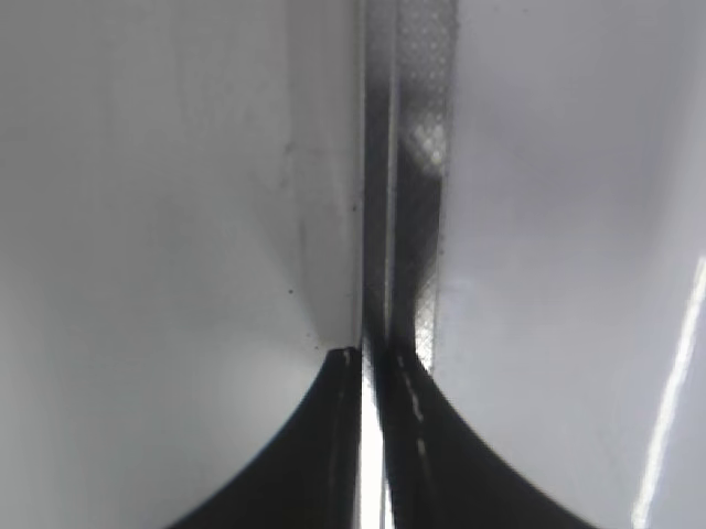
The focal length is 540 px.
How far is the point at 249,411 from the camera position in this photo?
0.416ft

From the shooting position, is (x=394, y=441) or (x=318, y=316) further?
(x=318, y=316)

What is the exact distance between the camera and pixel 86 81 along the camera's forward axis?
0.097 meters

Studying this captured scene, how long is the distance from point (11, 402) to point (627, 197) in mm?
139

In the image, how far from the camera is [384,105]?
0.329 feet

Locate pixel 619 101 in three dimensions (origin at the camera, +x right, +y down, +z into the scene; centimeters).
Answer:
(4.9, -2.7, 10.1)

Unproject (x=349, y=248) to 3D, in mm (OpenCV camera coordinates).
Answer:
(-1, 0, 111)

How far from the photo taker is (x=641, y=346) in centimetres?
12.2

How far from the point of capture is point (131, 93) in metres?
0.099

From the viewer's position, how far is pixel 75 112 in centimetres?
9.9

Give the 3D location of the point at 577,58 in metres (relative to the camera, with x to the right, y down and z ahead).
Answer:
(0.040, -0.034, 0.098)

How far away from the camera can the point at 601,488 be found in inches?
5.46

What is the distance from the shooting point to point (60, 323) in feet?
0.378

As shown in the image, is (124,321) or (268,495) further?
(124,321)

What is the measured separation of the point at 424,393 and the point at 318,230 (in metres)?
0.038

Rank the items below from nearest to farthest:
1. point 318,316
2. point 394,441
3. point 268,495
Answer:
1. point 268,495
2. point 394,441
3. point 318,316

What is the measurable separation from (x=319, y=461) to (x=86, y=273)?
6.5cm

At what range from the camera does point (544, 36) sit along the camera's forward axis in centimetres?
9.6

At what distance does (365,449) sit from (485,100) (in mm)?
84

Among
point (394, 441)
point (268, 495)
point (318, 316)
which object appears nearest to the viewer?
point (268, 495)

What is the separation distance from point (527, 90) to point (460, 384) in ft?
0.214

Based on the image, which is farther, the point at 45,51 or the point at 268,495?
the point at 45,51

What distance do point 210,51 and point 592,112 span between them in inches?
2.79
